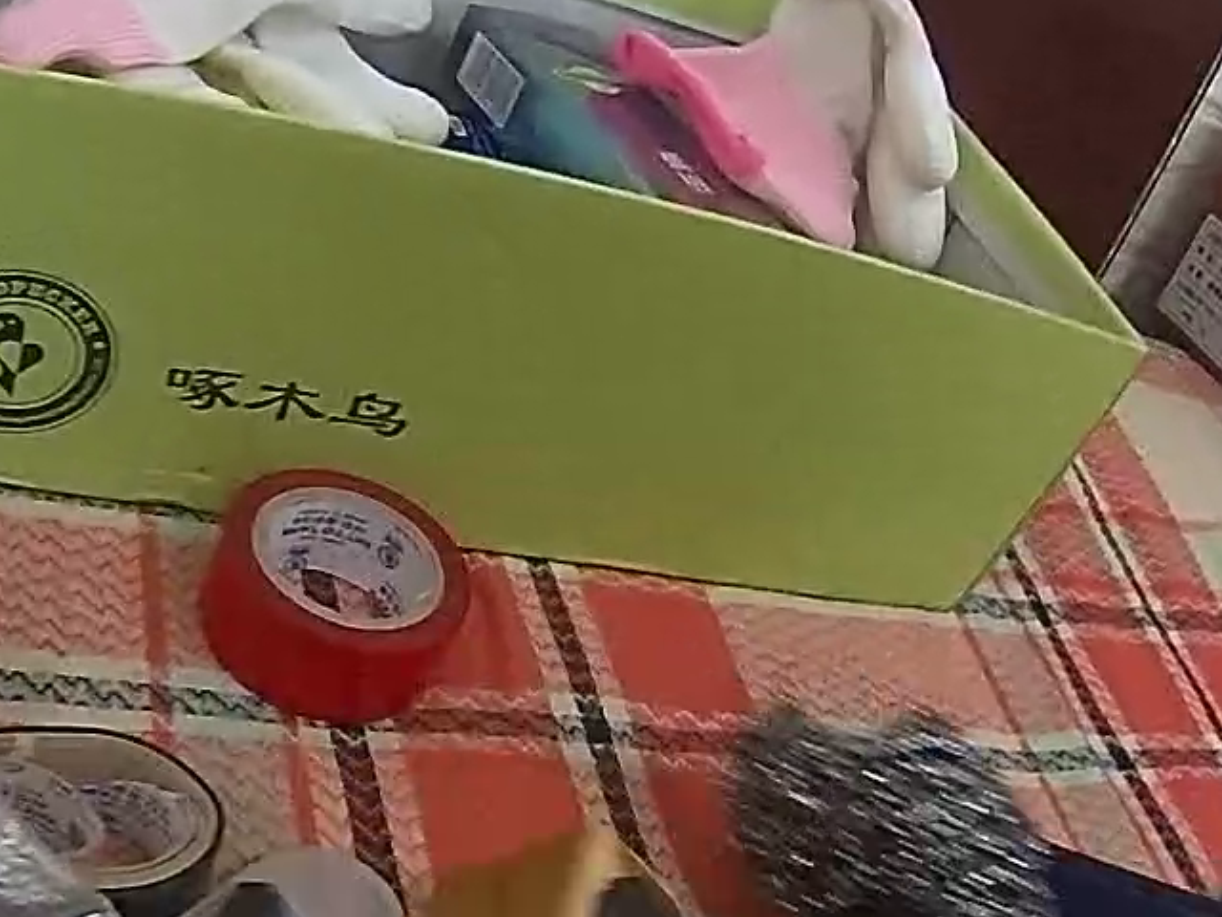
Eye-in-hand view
<question>To pick up the red tape roll, how wide is it across (cm)?</question>
<answer>4.4 cm.</answer>
<question>Tell me how far it is between the red tape roll @ column 340, row 597 and the lime-green cardboard shoebox @ column 84, row 287. Report lengths in cm.</question>
<answer>6.9 cm.</answer>
